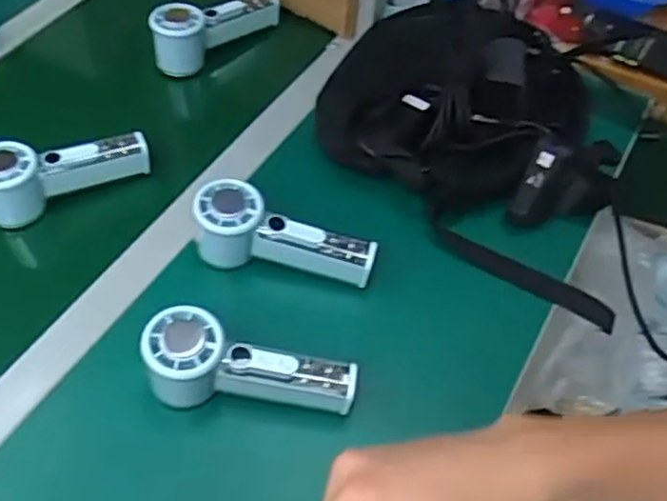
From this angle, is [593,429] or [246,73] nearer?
[593,429]

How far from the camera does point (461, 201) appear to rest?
24.65 inches

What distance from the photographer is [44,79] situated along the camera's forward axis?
2.521 ft

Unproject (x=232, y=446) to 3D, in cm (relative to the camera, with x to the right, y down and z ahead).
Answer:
(-7.6, 14.7, 50.9)

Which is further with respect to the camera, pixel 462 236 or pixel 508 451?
pixel 462 236

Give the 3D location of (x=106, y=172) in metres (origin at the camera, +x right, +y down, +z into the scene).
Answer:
(-0.212, -0.072, 0.620)

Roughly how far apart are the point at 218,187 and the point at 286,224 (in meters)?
0.066

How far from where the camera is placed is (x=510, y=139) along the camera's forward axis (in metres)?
0.635

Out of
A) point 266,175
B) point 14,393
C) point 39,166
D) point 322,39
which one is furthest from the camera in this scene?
point 322,39

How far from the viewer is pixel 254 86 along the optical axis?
805 mm

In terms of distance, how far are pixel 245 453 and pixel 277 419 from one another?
35 millimetres

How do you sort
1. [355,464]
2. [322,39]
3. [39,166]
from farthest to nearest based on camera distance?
1. [322,39]
2. [39,166]
3. [355,464]

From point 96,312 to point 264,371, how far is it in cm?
17.3

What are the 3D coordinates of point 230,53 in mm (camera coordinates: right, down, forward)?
(-119, -226, 774)

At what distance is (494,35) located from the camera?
2.327 ft

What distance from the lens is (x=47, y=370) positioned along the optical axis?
535 millimetres

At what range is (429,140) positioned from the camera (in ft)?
2.091

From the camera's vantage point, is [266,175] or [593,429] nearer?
[593,429]

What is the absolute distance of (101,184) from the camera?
0.625 metres

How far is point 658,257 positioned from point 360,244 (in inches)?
25.51

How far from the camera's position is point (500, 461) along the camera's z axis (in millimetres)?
352

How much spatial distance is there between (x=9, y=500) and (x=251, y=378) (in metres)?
0.189

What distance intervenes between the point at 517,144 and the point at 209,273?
11.88 inches
